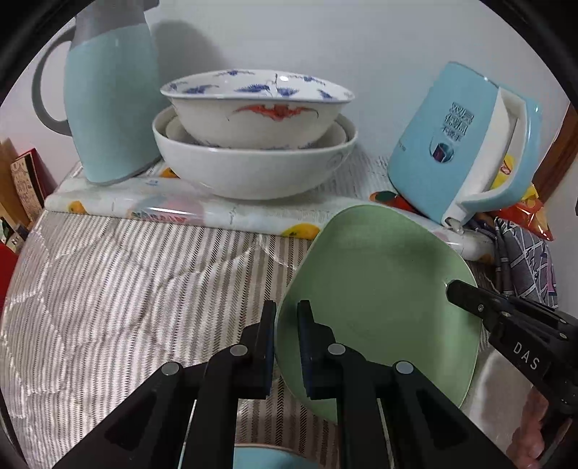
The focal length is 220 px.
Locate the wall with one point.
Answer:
(361,43)

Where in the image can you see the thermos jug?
(108, 108)

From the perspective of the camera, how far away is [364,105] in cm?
25.6

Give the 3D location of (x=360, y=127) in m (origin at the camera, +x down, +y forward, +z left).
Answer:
(-0.187, 0.285, -0.113)

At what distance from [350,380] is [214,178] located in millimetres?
145

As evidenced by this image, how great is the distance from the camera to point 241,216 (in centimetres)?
17.5

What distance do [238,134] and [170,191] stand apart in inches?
3.69

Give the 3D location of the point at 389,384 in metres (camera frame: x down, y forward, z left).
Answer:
(0.048, 0.063, -0.037)

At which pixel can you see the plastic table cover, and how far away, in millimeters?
(174, 209), 170 millimeters

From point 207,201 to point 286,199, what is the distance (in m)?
0.070

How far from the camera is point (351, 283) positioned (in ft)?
0.495

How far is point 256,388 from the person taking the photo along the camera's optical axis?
6.5cm

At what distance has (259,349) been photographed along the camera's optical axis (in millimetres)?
80

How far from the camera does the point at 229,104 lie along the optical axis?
0.374 feet

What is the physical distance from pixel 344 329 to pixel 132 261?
0.587 feet

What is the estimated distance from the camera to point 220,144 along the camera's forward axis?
0.143 meters

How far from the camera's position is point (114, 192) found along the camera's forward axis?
0.168m

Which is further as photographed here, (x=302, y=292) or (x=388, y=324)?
(x=388, y=324)

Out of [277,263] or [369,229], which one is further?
[277,263]

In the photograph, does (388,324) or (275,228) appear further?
(275,228)
